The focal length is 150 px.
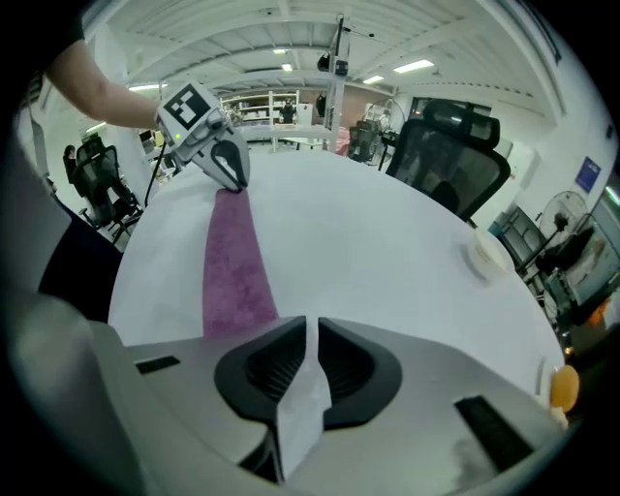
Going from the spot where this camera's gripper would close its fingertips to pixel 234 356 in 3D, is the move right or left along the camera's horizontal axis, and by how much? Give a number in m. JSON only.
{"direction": "left", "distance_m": 0.025}

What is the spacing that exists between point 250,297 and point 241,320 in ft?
0.076

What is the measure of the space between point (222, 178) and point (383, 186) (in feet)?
1.198

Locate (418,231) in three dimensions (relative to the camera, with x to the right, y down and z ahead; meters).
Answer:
(0.195, -0.021, 0.227)

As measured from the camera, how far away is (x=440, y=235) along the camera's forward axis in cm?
22.4

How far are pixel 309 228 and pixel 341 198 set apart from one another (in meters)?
0.114

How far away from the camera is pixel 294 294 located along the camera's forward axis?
5.67 inches

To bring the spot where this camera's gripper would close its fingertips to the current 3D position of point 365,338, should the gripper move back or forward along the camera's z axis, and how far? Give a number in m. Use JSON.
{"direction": "back", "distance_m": 0.038}

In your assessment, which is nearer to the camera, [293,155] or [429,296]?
[429,296]

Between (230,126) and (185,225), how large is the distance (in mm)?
190

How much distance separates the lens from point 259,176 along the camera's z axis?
0.340m

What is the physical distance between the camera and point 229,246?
0.528ft

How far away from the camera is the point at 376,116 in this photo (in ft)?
11.111

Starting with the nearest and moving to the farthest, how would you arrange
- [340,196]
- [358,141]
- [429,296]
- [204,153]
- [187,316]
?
1. [187,316]
2. [429,296]
3. [204,153]
4. [340,196]
5. [358,141]

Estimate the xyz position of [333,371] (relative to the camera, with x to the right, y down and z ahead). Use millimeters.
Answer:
(15, 86, 77)

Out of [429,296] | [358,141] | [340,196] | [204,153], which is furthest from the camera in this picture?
[358,141]

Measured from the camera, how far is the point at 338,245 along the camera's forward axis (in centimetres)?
19.3

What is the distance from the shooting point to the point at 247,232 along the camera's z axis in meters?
0.183

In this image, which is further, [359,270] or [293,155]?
[293,155]

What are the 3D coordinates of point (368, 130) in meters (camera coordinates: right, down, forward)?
(1.155, -2.244, 2.367)

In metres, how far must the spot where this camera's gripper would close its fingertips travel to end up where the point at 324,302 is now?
0.039

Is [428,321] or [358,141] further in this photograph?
[358,141]

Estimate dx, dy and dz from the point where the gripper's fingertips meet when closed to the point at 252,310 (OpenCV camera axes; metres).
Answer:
(-0.049, 0.012, 0.020)

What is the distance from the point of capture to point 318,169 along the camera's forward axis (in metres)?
0.388

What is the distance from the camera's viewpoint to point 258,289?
138 millimetres

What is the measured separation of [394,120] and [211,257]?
5854 millimetres

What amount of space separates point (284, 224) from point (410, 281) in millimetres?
191
